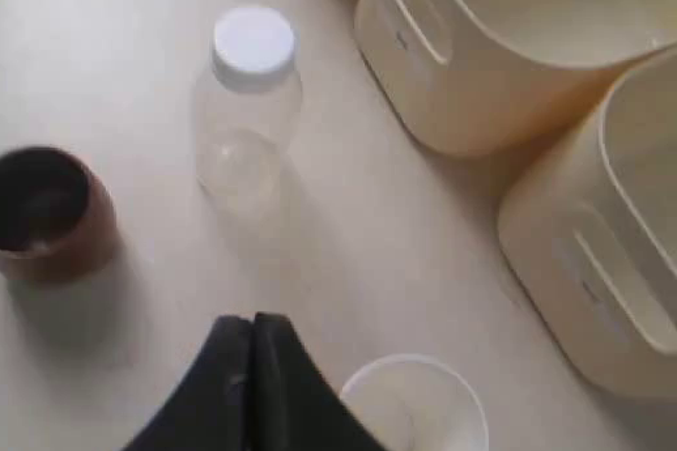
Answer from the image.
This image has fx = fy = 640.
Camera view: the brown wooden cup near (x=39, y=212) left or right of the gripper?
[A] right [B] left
[B]
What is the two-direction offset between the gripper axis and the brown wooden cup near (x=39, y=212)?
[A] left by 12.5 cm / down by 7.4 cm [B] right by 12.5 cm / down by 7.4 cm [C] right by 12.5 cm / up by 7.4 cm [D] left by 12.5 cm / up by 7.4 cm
[A]
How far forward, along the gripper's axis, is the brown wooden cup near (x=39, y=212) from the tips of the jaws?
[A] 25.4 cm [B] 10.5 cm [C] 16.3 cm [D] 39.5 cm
[A]
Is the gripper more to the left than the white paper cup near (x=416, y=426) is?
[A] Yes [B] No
[A]
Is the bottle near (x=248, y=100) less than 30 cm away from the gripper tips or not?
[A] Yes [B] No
[A]
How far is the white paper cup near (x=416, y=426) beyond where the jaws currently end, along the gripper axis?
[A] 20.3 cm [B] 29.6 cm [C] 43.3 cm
[A]
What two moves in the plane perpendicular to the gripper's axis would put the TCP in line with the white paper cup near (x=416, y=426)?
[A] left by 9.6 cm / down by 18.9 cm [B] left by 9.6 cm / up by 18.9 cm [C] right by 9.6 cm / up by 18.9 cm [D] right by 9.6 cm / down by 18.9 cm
[D]
